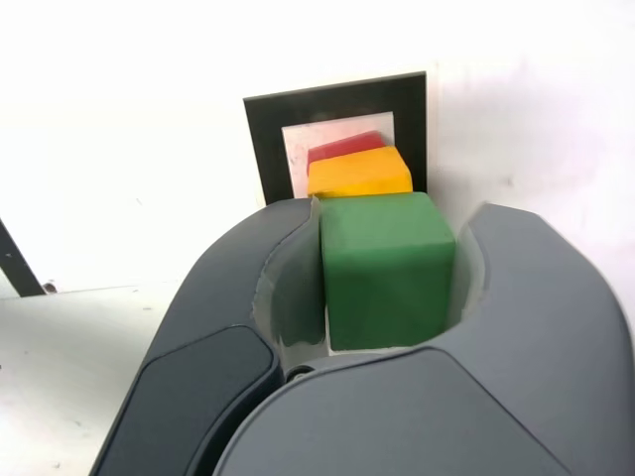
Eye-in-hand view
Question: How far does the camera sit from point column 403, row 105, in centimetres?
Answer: 20.4

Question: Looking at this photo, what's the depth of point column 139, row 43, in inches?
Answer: 7.6

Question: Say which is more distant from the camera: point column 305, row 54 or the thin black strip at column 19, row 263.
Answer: thin black strip at column 19, row 263

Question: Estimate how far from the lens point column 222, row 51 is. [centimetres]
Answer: 19.3

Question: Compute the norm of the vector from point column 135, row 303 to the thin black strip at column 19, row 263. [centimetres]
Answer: 7.9

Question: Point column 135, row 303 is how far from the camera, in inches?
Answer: 10.6

